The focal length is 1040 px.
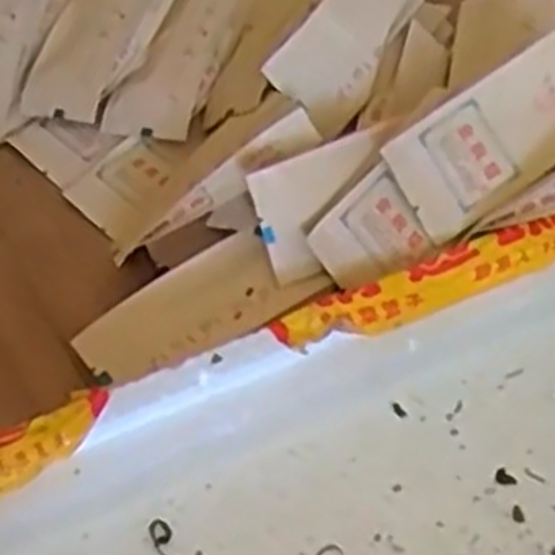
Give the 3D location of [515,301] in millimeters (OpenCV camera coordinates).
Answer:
(108, 11, 476)

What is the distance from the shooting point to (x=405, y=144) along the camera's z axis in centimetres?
46.4

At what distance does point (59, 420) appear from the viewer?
0.383m

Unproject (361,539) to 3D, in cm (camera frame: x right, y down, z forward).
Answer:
(3.2, 10.1, 39.6)

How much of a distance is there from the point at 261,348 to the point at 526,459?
0.388ft

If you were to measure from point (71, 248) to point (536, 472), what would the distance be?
239mm

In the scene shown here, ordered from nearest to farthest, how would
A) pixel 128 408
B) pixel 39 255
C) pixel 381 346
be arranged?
pixel 128 408 < pixel 381 346 < pixel 39 255

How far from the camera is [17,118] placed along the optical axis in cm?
55.7

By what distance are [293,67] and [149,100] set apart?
8.9 centimetres

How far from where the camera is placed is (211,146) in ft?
1.651

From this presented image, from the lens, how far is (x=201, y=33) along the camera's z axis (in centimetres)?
55.6

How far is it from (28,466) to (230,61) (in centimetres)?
26.4

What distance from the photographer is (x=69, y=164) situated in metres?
0.542

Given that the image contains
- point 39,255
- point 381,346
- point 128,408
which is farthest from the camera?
point 39,255

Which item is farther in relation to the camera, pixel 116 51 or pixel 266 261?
pixel 116 51

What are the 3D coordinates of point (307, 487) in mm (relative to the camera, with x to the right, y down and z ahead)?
(12, 83, 407)

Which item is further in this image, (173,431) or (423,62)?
(423,62)

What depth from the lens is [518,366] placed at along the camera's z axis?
457 millimetres

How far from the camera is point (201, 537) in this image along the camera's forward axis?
1.284 feet

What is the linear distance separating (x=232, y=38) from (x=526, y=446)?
267 mm

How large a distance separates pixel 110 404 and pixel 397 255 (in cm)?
15.0

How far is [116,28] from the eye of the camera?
1.805 ft
